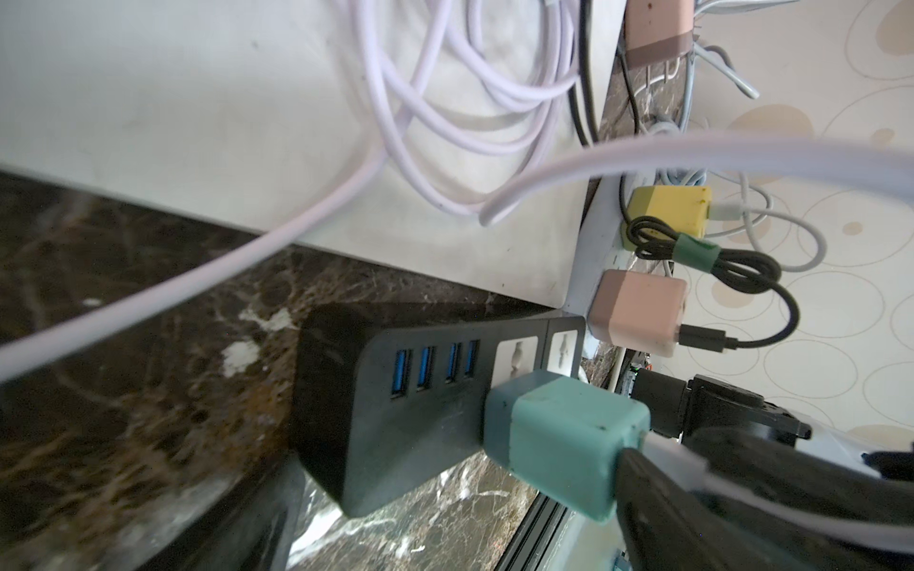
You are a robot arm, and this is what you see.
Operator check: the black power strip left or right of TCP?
left
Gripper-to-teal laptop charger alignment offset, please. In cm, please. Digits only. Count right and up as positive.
(3.4, 0.3)
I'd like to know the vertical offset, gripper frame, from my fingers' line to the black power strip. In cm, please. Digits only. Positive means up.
1.6
